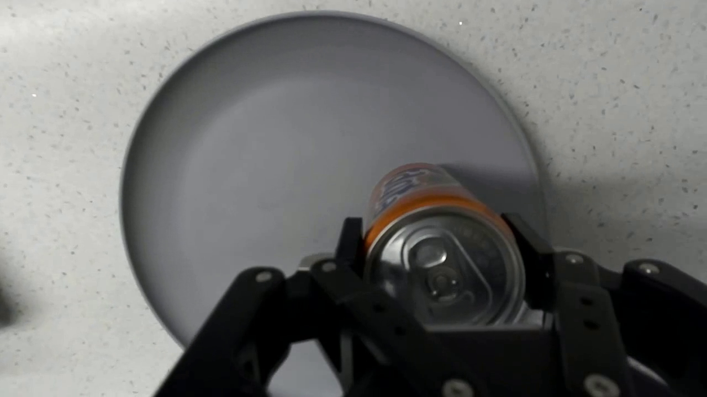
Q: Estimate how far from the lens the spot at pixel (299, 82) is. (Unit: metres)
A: approximately 0.240 metres
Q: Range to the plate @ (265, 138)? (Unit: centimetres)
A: approximately 25.2 centimetres
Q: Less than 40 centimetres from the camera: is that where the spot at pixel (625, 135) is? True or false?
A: true
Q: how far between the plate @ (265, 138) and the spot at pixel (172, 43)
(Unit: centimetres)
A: approximately 7.9 centimetres
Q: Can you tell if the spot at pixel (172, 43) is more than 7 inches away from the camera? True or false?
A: true
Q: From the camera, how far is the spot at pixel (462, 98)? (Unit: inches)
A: approximately 9.1 inches
